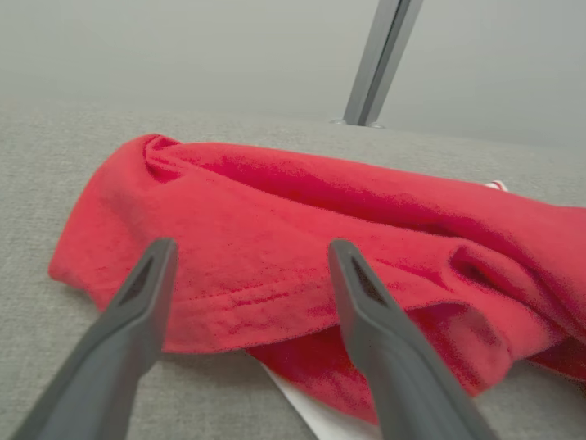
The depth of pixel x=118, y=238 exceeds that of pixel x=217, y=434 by 21 mm.
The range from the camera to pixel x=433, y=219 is 146 mm.
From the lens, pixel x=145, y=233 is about 142 mm away.
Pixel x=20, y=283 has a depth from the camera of 155 mm.
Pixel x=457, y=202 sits 145 mm from the camera.
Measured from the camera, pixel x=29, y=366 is 130 mm away.
